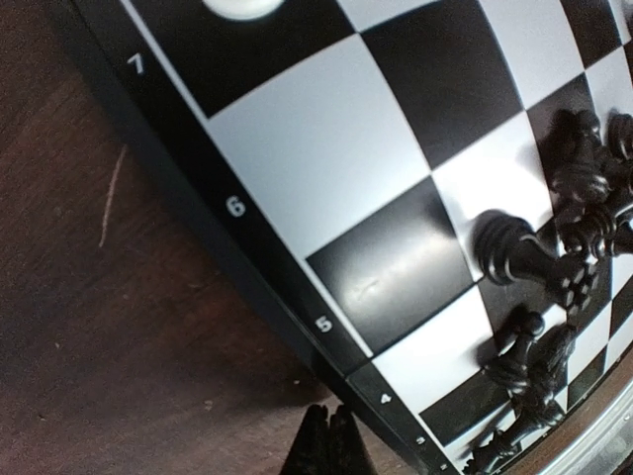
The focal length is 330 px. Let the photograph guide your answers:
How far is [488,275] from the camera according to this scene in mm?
81

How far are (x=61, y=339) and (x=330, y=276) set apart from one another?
8.0 centimetres

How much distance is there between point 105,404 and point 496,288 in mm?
125

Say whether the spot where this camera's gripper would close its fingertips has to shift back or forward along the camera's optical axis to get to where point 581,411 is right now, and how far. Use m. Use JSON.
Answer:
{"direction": "forward", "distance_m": 0.088}

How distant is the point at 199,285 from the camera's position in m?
0.08

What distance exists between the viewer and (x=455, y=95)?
6.7cm

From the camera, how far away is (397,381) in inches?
3.56

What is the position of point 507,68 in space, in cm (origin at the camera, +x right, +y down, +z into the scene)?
(4.6, -4.5, 6.7)

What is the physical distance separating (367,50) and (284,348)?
0.257ft

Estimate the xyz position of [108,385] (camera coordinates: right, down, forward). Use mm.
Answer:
(-66, 42, 81)

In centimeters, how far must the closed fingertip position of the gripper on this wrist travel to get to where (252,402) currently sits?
2.4

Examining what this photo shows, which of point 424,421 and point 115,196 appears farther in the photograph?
point 424,421

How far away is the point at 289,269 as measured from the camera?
73 mm

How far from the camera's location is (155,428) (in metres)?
0.09

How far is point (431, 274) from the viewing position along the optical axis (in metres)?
0.08

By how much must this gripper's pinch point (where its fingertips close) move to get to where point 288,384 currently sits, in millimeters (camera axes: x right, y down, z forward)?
(-12, -11, 3)

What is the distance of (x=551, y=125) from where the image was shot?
0.07 meters

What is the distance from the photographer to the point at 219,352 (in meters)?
0.09

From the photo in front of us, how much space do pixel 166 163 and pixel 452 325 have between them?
0.271 ft

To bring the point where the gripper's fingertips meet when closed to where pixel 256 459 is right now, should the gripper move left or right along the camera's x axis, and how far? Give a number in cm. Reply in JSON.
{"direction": "left", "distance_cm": 2.7}

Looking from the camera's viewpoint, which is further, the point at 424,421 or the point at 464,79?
the point at 424,421

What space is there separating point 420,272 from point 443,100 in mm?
41

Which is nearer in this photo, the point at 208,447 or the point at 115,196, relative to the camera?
the point at 115,196

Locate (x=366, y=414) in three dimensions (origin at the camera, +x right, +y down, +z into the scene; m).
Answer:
(0.012, 0.051, 0.093)

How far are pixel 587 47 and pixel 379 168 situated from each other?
0.09 m
